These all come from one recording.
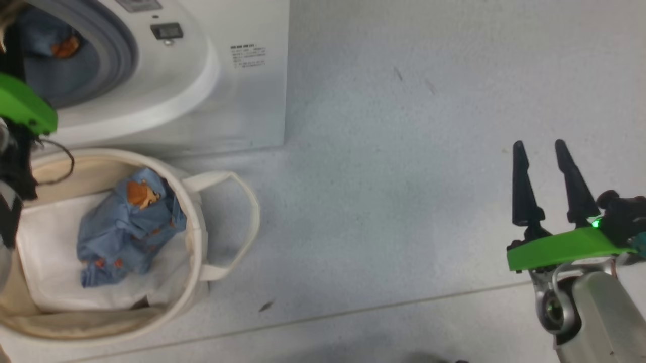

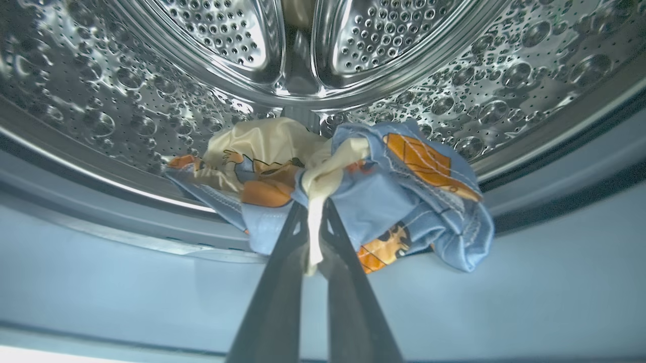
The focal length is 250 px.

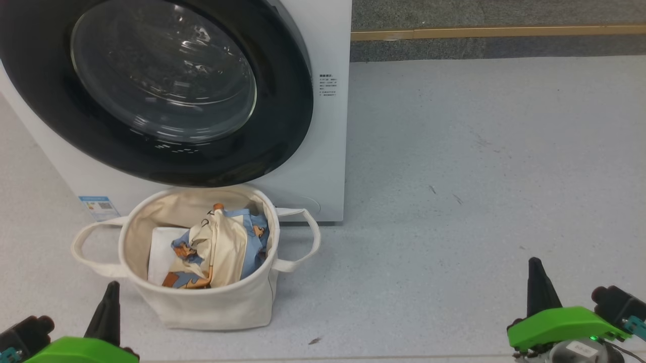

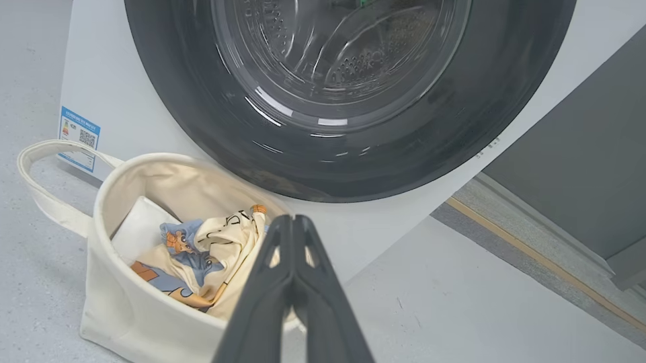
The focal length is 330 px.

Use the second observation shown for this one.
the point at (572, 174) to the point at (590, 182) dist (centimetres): 1.4
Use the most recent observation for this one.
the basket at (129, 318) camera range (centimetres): 37.6
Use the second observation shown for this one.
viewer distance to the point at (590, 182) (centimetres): 20.8
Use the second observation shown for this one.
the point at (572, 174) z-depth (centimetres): 21.8
